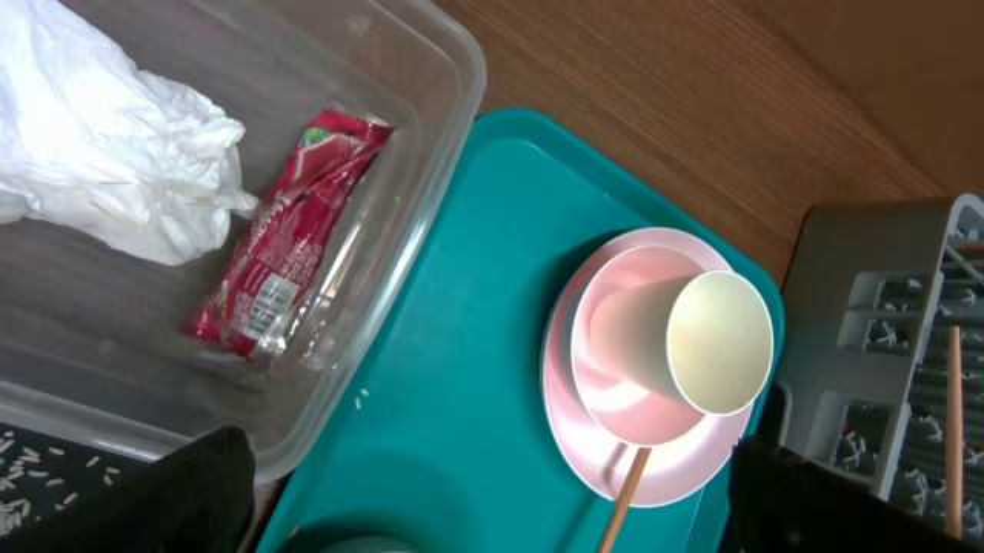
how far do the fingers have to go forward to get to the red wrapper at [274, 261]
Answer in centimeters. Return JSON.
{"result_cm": 15.0}
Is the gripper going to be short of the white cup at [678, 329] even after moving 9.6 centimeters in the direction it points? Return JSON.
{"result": true}
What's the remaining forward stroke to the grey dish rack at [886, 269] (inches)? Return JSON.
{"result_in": 10.1}
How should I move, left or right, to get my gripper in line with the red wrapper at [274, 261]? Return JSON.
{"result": "left"}
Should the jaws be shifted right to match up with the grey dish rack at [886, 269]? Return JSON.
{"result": true}
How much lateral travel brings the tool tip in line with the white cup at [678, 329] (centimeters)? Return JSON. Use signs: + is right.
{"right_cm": 9.4}
